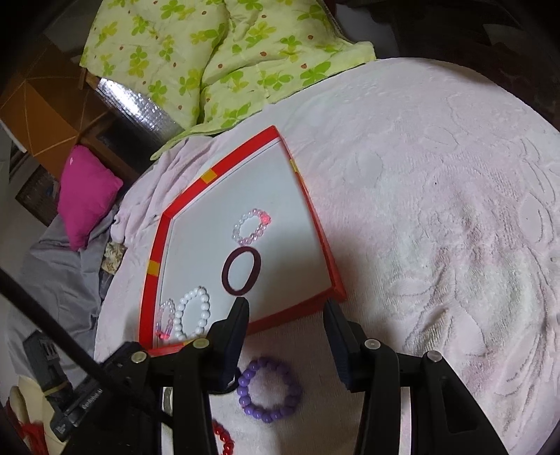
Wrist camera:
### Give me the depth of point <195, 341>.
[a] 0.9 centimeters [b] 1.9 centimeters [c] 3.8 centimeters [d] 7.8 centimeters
[d]

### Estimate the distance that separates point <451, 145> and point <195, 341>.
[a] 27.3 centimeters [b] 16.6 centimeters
[a]

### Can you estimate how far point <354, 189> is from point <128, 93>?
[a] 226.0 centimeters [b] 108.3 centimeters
[b]

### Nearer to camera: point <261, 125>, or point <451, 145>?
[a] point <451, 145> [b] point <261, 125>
[a]

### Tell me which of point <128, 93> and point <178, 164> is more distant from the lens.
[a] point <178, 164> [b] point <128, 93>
[b]

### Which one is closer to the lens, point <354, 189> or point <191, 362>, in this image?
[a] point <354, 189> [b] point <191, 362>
[b]

